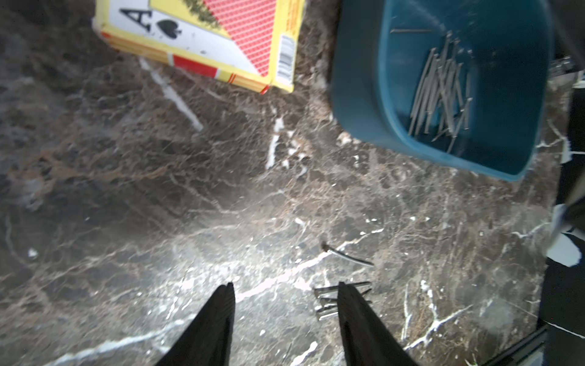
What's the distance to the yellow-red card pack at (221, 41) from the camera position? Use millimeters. 122mm
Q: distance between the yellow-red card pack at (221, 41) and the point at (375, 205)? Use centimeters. 19.1cm
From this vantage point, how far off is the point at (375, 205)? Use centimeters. 21.6cm
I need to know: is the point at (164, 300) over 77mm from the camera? yes
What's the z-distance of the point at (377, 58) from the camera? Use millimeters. 114mm
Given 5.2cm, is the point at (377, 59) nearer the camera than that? no
